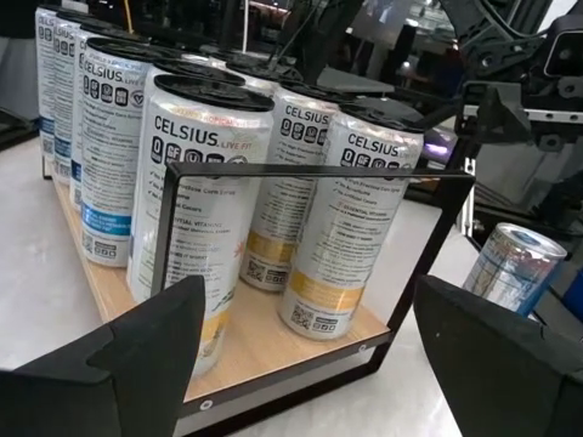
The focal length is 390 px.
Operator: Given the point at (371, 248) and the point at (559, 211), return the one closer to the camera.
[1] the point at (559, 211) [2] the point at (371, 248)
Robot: 2
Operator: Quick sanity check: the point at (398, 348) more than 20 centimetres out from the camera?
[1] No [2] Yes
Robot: 2
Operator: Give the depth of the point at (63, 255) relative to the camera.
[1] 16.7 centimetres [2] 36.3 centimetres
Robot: 2
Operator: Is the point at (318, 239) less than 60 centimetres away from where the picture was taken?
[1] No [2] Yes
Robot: 2
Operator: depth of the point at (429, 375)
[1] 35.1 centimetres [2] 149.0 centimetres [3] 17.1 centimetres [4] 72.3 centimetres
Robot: 1
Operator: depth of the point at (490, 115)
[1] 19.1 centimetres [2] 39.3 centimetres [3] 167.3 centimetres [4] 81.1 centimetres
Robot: 2
